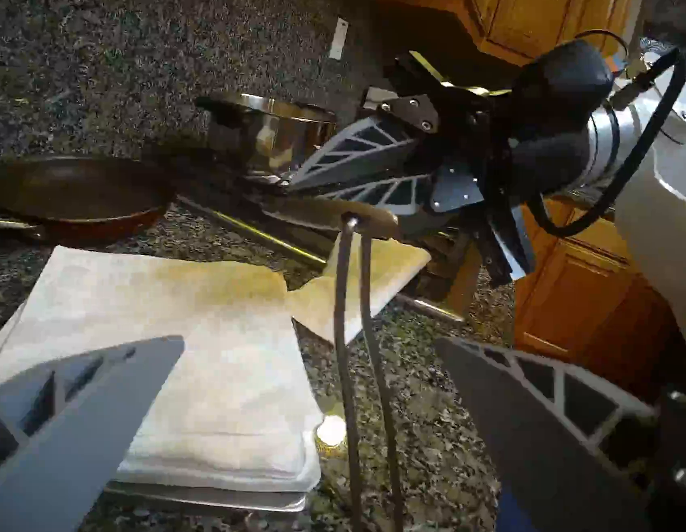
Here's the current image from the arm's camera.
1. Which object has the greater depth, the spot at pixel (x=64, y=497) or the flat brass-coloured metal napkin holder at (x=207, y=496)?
The flat brass-coloured metal napkin holder at (x=207, y=496)
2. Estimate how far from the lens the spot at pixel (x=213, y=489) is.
About 0.185 m
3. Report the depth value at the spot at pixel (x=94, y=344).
About 0.196 m
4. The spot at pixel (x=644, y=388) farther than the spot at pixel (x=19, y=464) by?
About 1.778 m
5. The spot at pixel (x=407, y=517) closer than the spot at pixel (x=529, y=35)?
Yes
